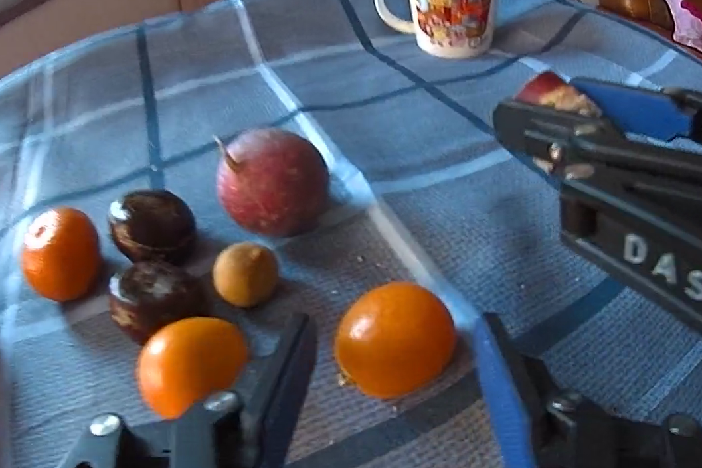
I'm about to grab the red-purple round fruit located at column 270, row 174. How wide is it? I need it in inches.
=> around 1.9 in
